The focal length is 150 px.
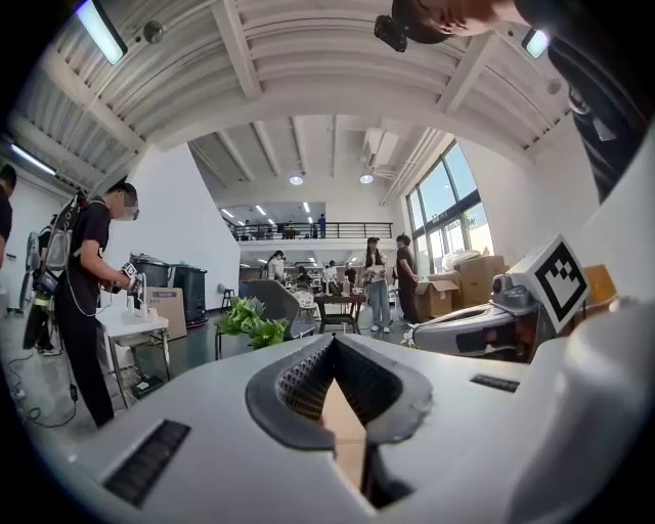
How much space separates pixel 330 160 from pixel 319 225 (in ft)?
9.645

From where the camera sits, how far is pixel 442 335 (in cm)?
12.0

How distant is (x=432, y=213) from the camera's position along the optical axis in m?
4.542

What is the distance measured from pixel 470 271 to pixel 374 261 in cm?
157.0

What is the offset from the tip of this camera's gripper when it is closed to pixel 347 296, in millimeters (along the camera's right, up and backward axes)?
(190, -377, -1627)

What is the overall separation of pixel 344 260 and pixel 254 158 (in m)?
6.079

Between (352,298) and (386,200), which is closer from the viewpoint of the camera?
(352,298)

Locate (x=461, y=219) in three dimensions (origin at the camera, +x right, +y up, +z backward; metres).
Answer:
(3.456, 1.040, -3.310)

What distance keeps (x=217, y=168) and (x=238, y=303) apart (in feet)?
26.372

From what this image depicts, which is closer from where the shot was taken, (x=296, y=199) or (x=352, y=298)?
(x=352, y=298)

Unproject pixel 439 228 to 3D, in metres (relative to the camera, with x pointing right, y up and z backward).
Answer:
(3.426, 0.944, -4.223)

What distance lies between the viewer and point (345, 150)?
5.382 m

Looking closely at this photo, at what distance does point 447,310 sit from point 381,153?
198.27 inches

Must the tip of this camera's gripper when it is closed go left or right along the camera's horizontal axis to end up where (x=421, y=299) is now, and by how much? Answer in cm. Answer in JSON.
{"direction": "right", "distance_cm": 157.1}

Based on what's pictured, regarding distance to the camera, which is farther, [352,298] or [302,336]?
[352,298]

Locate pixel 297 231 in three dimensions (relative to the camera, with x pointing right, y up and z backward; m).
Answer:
(-1.484, 1.224, -6.846)

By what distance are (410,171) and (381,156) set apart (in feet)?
4.021

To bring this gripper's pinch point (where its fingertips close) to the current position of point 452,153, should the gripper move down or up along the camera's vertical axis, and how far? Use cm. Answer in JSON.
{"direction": "up", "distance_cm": 304.9}

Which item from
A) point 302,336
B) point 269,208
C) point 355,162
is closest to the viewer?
point 302,336

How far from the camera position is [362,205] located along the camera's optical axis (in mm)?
6962

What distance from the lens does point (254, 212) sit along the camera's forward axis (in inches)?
268.49

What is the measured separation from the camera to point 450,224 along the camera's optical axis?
148.15 inches

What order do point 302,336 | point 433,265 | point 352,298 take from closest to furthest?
point 302,336
point 352,298
point 433,265

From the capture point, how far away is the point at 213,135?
3897mm

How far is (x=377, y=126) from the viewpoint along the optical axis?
4.142 m

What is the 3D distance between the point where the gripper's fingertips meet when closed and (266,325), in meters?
0.531

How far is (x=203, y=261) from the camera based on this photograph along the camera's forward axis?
289.7 centimetres
